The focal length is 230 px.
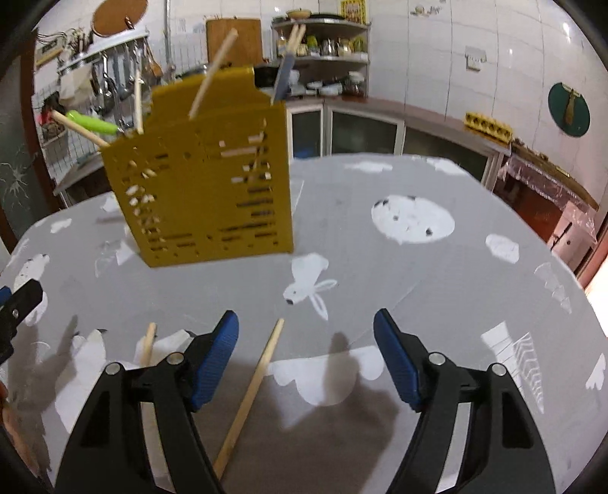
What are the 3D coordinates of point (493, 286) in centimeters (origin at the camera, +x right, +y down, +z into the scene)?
(18.6, 3.6, 17.4)

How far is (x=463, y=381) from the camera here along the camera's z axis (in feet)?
0.20

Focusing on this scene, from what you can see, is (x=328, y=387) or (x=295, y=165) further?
(x=295, y=165)

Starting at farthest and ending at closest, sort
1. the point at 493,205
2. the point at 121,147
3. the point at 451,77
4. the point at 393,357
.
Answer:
the point at 451,77
the point at 493,205
the point at 121,147
the point at 393,357

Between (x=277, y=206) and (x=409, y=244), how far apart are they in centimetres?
13.4

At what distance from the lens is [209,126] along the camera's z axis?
0.13 meters

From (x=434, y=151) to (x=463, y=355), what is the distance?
45.19 inches

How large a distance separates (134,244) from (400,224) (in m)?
0.31

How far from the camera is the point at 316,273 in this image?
0.19 m

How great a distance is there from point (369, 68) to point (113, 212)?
1.95 m

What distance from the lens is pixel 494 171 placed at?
74.1 centimetres

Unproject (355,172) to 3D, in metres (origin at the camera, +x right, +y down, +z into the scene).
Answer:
(0.075, -0.115, 0.332)

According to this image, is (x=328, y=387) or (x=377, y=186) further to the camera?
(x=377, y=186)

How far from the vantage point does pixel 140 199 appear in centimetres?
15.5

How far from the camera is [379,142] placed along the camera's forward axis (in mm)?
1173

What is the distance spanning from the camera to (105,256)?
20.8 cm

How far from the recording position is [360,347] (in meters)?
0.14
